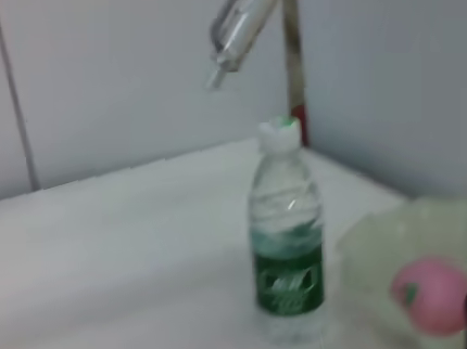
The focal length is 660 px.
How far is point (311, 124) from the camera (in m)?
1.035
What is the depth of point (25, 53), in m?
0.861
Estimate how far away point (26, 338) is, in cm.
58.0
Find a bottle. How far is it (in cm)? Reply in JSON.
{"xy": [286, 225], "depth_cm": 50.1}
